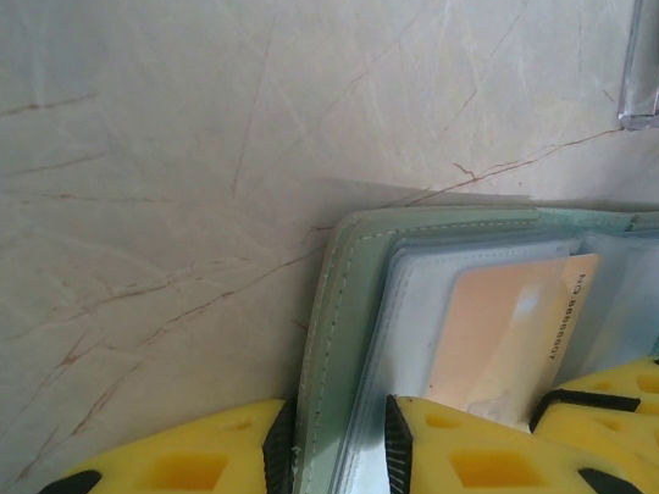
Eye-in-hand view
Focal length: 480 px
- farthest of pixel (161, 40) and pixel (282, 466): Pixel (282, 466)
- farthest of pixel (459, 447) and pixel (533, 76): Pixel (533, 76)
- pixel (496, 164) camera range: 9.7 cm
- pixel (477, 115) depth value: 8.9 cm
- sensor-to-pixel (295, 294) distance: 8.2 cm
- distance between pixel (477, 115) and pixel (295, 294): 4.7 cm
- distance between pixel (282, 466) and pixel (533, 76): 8.8 cm
